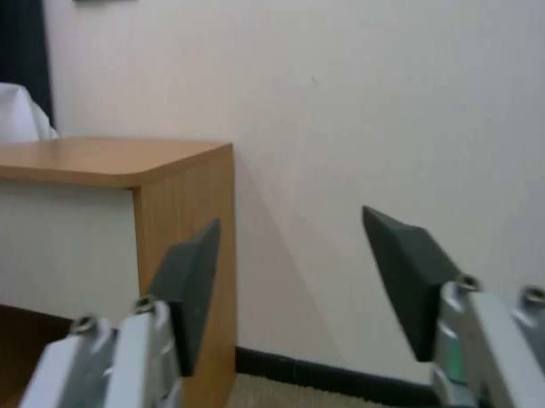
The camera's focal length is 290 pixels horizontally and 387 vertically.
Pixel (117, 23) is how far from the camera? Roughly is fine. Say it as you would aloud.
six hundred sixty-two millimetres
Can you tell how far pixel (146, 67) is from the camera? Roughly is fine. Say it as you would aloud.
six hundred sixty-eight millimetres
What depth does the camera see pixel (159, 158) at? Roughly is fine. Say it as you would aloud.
four hundred forty-eight millimetres
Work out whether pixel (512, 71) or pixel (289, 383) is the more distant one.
pixel (289, 383)
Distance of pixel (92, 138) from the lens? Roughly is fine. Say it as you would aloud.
seven hundred five millimetres
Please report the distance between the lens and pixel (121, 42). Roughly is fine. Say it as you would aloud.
six hundred seventy millimetres
